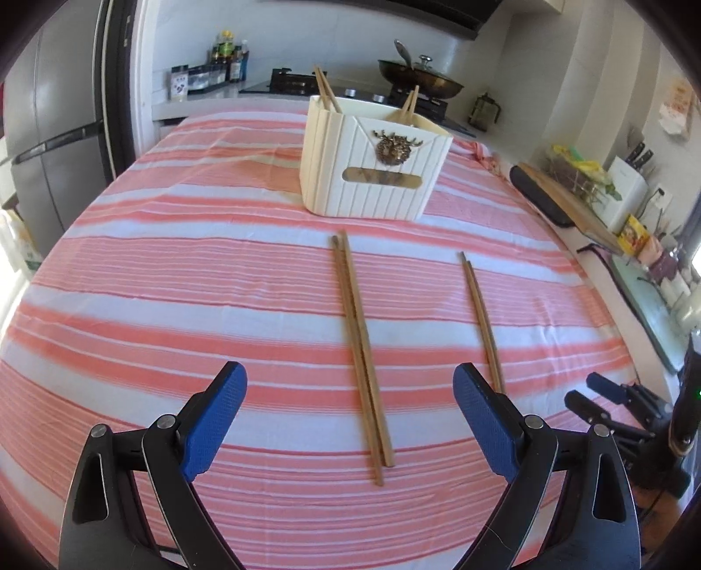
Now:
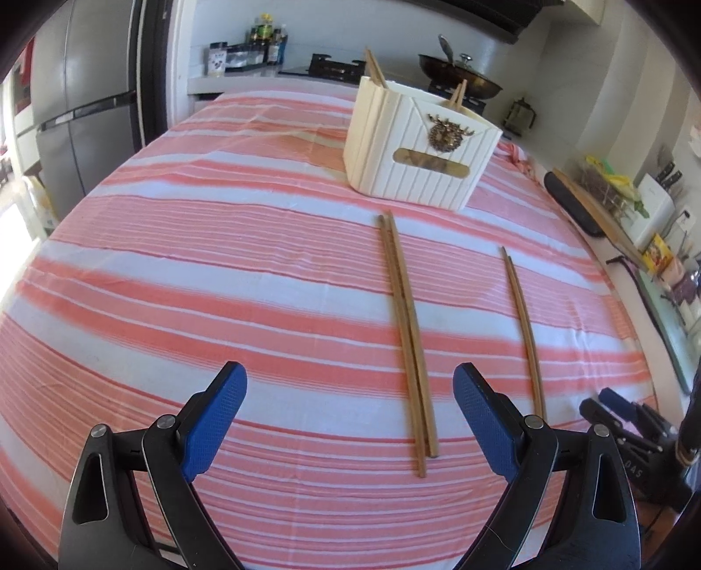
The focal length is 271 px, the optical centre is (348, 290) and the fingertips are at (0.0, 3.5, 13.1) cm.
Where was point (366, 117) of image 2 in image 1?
[313, 141]
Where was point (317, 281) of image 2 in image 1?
[273, 309]
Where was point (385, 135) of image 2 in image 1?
[332, 157]
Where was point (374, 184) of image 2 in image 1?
[327, 205]
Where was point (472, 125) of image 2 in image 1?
[420, 135]
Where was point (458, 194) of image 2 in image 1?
[413, 204]
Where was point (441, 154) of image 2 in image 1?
[390, 168]
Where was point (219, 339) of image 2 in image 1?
[189, 371]
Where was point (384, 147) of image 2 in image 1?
[333, 169]
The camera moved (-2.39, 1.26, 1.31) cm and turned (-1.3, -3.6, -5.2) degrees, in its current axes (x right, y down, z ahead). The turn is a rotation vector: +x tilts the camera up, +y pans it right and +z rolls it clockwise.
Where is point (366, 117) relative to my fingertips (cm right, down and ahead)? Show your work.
Match in image 1: (313, 141)
Lens distortion: too large to triangulate
Depth by eye ≈ 24.0 cm
Right of the camera ≈ 1.9 cm
Down from the camera ≈ -17.9 cm
Offset = (right, down, depth) − fingertips = (1.9, -17.9, 24.0) − (0.0, 3.5, 13.1) = (1.9, -21.4, 10.9) cm
Between the fingers? no
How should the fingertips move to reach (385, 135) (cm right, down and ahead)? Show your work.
Match in image 1: (332, 157)
Lens distortion: too large to triangulate
Depth by eye ≈ 23.6 cm
Right of the camera ≈ 3.7 cm
Down from the camera ≈ -15.3 cm
Offset = (right, down, depth) − fingertips = (3.7, -15.3, 23.6) − (0.0, 3.5, 13.1) = (3.7, -18.8, 10.5) cm
Between the fingers? no
